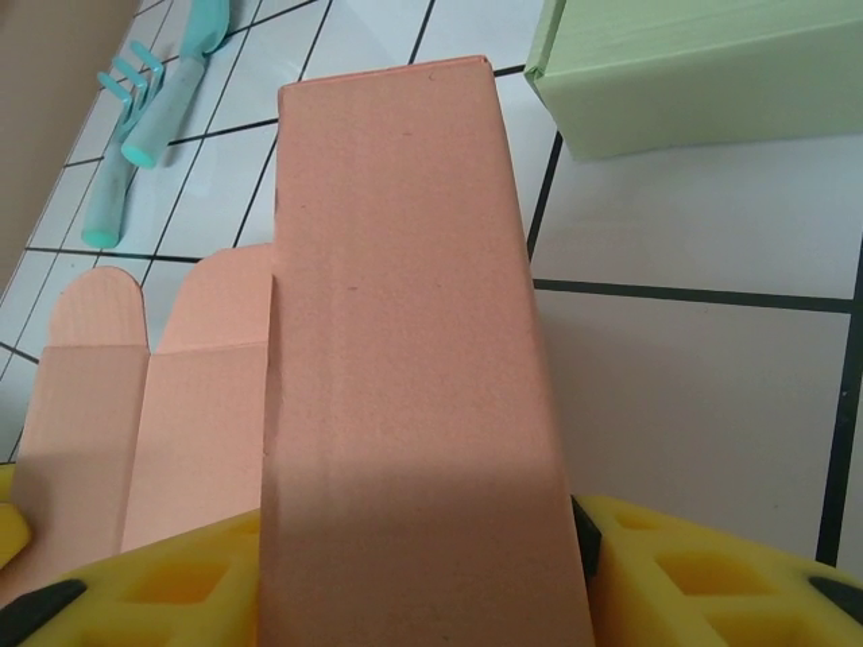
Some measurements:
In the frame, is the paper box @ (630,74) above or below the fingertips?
The paper box @ (630,74) appears above the fingertips in the frame.

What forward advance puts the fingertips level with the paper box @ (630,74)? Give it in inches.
Close to 4.1 inches.

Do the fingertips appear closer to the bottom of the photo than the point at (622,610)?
No.

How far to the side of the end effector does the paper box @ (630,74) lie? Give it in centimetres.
Looks like 5.6 centimetres right.

